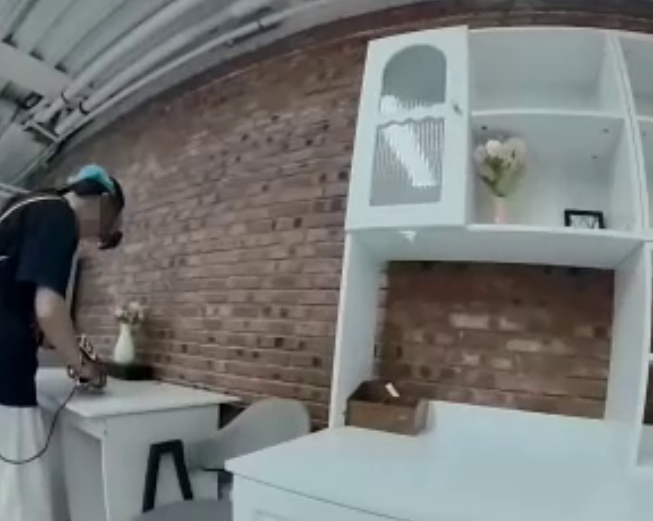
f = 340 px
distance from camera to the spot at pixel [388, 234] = 35.1 in
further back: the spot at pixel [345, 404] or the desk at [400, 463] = the spot at pixel [345, 404]
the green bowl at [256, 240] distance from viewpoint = no green bowl in view
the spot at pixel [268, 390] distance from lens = 49.9 in
